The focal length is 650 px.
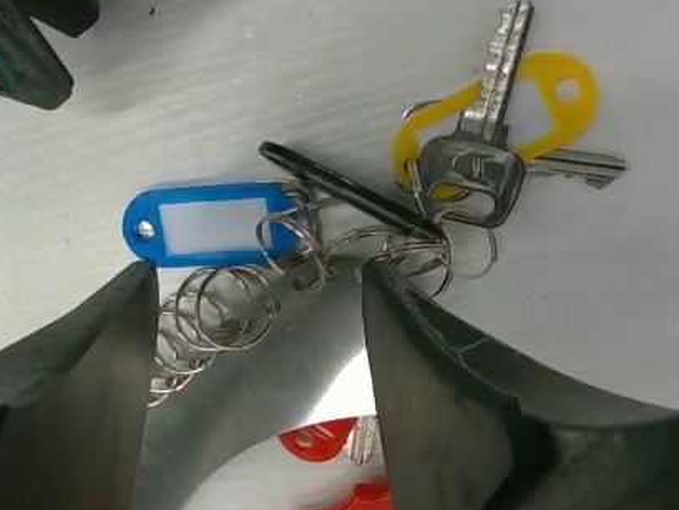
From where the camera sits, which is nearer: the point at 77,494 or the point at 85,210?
the point at 77,494

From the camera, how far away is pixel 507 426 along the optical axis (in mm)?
61

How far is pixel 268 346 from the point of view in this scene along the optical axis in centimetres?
17.8

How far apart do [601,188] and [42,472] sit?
0.450 feet

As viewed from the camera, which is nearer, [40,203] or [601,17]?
[601,17]

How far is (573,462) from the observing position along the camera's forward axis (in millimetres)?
51

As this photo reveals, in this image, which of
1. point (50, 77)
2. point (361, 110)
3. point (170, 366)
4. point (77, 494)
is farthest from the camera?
point (170, 366)

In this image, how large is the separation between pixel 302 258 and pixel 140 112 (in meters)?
0.057

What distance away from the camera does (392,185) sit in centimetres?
16.4

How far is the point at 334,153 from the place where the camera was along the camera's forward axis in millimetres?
162

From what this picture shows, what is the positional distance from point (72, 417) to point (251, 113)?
101 millimetres

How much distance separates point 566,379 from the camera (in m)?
0.089

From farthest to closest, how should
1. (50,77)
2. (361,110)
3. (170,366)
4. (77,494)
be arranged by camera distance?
(170,366)
(361,110)
(50,77)
(77,494)

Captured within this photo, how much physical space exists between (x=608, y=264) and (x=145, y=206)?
11.8cm

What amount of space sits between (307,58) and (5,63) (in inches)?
2.72

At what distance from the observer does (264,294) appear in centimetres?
17.4

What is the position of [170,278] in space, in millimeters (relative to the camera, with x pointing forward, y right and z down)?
(178, -47, 7)

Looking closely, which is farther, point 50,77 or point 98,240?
point 98,240

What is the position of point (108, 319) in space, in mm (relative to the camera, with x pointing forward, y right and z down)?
(103, -37, 11)

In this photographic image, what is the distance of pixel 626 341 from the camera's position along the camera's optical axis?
172 millimetres

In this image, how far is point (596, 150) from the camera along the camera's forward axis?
157 millimetres

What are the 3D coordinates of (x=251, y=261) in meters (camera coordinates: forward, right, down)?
(0.172, -0.024, 0.002)

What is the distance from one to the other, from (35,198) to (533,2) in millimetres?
139
